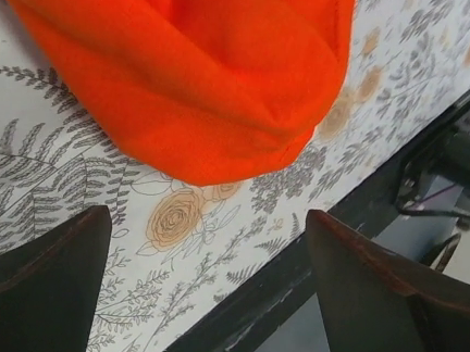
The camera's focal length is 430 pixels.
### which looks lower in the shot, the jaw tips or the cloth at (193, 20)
The jaw tips.

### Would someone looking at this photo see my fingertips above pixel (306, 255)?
Yes.

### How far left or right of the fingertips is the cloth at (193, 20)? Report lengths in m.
0.005m left.

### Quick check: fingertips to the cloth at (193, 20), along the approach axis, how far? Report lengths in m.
0.058m.

